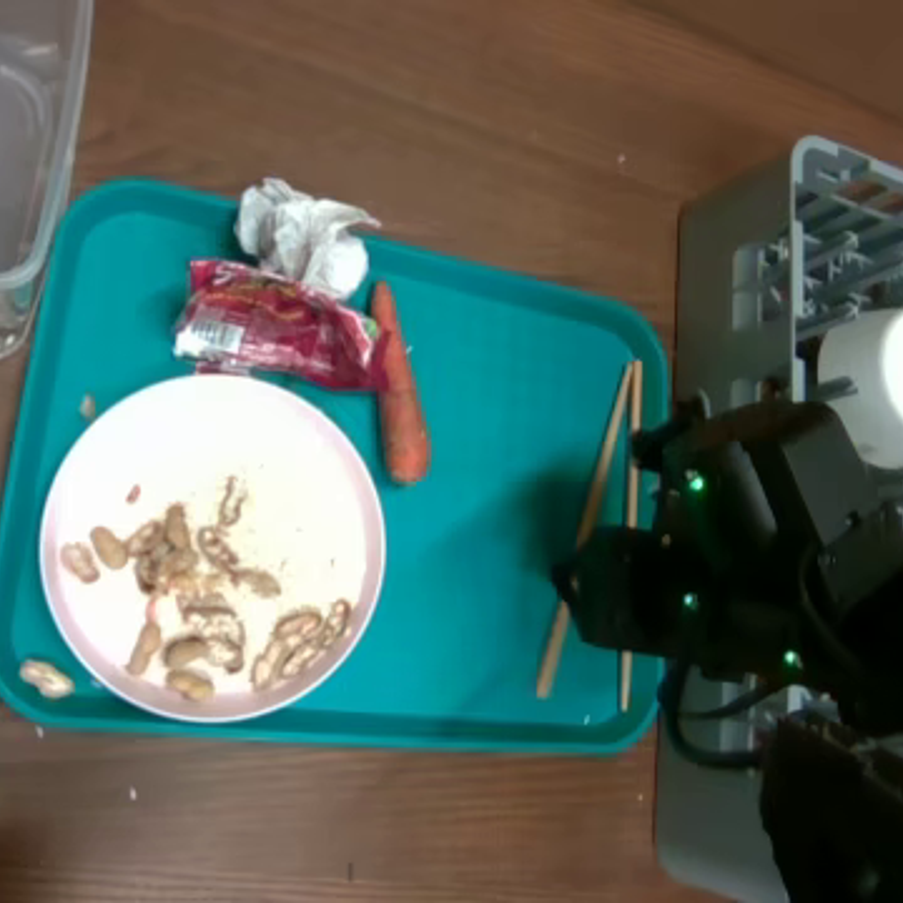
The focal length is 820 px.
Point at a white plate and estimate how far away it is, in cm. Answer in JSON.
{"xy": [201, 430], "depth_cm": 45.7}
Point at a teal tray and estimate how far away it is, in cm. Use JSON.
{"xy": [522, 342], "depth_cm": 55.7}
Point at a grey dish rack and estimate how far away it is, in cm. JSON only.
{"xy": [831, 239], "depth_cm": 63.8}
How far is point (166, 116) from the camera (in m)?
0.499
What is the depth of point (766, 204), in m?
0.552
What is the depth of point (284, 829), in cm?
44.9
